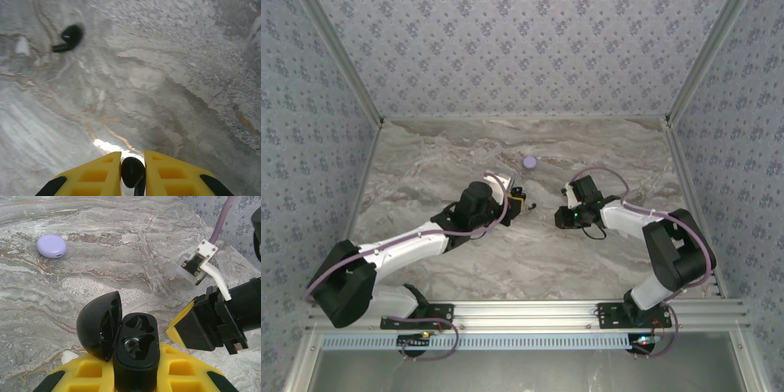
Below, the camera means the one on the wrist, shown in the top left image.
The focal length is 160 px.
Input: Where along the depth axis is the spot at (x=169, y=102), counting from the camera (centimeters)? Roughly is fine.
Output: Approx. 10 centimeters.
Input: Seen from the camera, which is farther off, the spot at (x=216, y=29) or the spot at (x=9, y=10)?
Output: The spot at (x=9, y=10).
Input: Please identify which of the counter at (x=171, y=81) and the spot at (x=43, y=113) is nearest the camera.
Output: The counter at (x=171, y=81).
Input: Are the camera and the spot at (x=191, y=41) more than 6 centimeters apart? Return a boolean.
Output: True
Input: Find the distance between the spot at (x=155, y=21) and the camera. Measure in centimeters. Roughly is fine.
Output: Approx. 10 centimeters.
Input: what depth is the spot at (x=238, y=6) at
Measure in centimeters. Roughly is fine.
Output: Approx. 8 centimeters.
